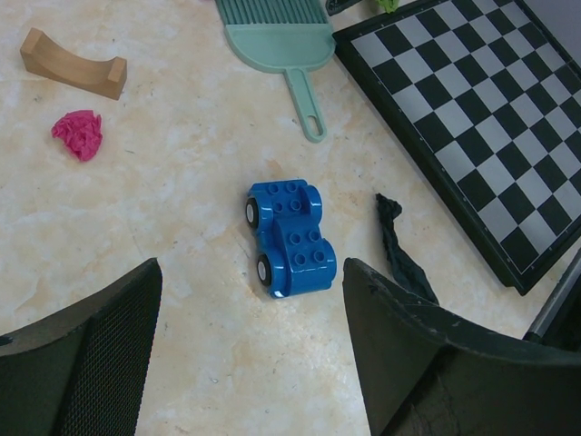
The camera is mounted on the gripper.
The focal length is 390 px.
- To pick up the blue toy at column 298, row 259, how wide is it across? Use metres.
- It measures about 0.050 metres.
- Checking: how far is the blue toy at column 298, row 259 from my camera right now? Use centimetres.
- I'd say 29.4 centimetres.
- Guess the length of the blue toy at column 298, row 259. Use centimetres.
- About 9.5 centimetres.
